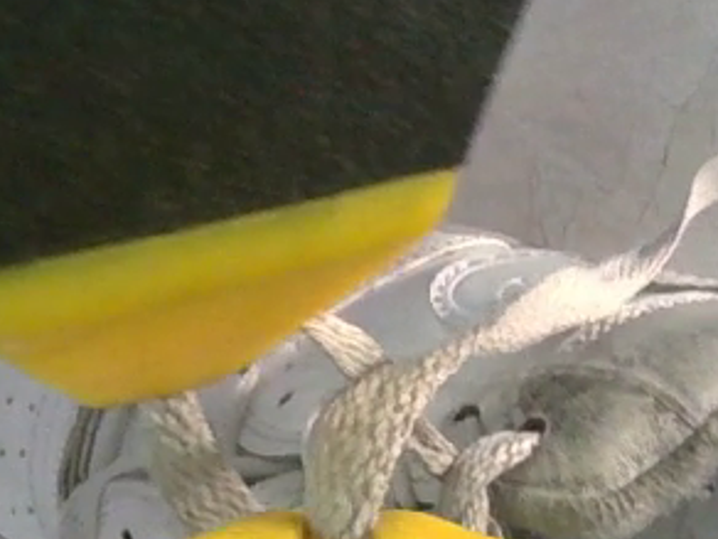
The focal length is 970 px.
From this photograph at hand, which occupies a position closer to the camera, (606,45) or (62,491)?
(62,491)

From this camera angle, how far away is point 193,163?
0.057 metres

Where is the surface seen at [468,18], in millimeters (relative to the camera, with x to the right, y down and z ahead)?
(7, -16, 60)

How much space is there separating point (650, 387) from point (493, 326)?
29 mm

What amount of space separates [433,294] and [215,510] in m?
0.074

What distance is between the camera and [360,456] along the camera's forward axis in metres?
0.096

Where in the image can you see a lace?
[374, 431]

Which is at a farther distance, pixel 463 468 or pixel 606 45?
pixel 606 45

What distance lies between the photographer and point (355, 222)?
65mm

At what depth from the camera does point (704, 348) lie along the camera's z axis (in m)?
0.124

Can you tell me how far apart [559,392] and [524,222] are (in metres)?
0.110

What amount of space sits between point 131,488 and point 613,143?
13.3 centimetres

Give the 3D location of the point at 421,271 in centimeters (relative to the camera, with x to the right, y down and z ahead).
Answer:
(1.1, 0.0, 17.9)

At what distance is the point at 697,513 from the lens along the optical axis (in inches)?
5.49

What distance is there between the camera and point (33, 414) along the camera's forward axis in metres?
0.195

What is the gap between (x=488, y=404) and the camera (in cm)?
13.3

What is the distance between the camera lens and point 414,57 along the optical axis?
0.060 metres

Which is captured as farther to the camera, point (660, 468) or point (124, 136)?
point (660, 468)
